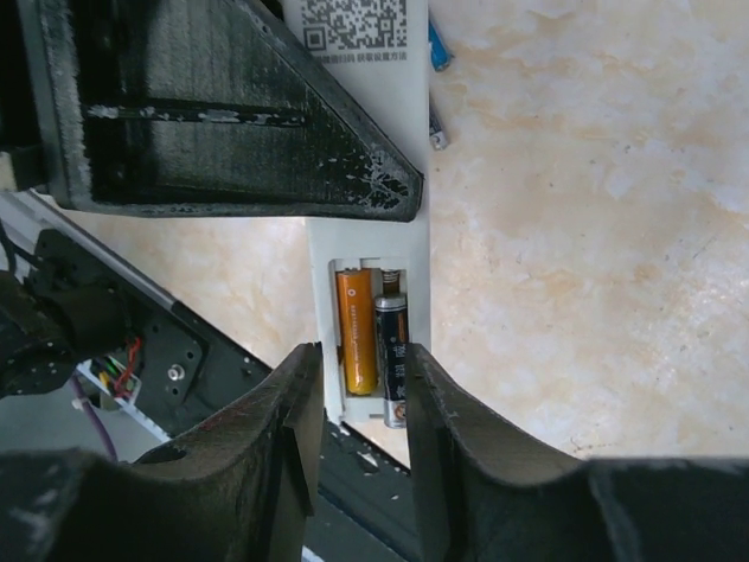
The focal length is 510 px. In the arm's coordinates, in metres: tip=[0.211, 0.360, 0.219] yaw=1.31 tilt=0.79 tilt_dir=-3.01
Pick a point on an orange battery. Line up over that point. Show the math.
Orange battery: pixel (354, 300)
Spot straight below the gripper: (373, 342)
Error right in the picture ≈ -0.005 m
Error up in the picture ≈ 0.013 m
Picture right, in the arm's axes = (cos(yaw), sin(yaw)) = (cos(1.31), sin(1.31)) = (0.258, 0.966)
Picture up, in the arm's axes = (-sin(yaw), cos(yaw)) = (-0.966, 0.258)
Move = error right × picture right + error up × picture up = -0.005 × (0.258, 0.966) + 0.013 × (-0.966, 0.258) = (-0.014, -0.001) m
New position = tip + move = (0.211, 0.360) + (-0.014, -0.001) = (0.197, 0.359) m
Distance to move = √((-0.014)² + (-0.001)²) = 0.014 m
Lined up before moving (within 0.02 m)? 0.014 < 0.02, so yes
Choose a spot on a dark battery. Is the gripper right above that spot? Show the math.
Dark battery: pixel (390, 304)
Spot straight below the gripper: (373, 342)
Error right in the picture ≈ 0.006 m
Error up in the picture ≈ 0.013 m
Picture right, in the arm's axes = (cos(yaw), sin(yaw)) = (cos(1.31), sin(1.31)) = (0.258, 0.966)
Picture up, in the arm's axes = (-sin(yaw), cos(yaw)) = (-0.966, 0.258)
Move = error right × picture right + error up × picture up = 0.006 × (0.258, 0.966) + 0.013 × (-0.966, 0.258) = (-0.011, 0.009) m
New position = tip + move = (0.211, 0.360) + (-0.011, 0.009) = (0.200, 0.369) m
Distance to move = √((-0.011)² + 0.009²) = 0.014 m
Lined up (within 0.02 m)? 0.014 < 0.02, so yes
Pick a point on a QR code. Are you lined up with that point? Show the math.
QR code: pixel (354, 21)
Spot straight below the gripper: (373, 342)
Error right in the picture ≈ 0.004 m
Error up in the picture ≈ 0.086 m
Picture right, in the arm's axes = (cos(yaw), sin(yaw)) = (cos(1.31), sin(1.31)) = (0.258, 0.966)
Picture up, in the arm's axes = (-sin(yaw), cos(yaw)) = (-0.966, 0.258)
Move = error right × picture right + error up × picture up = 0.004 × (0.258, 0.966) + 0.086 × (-0.966, 0.258) = (-0.082, 0.026) m
New position = tip + move = (0.211, 0.360) + (-0.082, 0.026) = (0.129, 0.386) m
Distance to move = √((-0.082)² + 0.026²) = 0.086 m
Lined up (within 0.02 m)? 0.086 ≥ 0.02, so no
